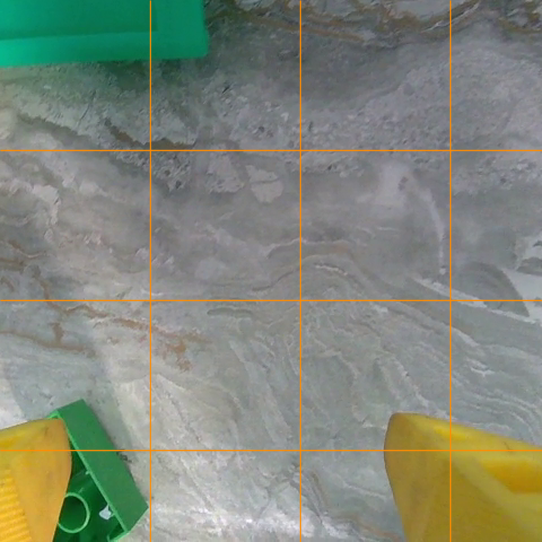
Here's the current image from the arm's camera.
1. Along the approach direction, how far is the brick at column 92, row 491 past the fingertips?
0.037 m
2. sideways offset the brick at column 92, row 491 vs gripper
Left: 0.047 m
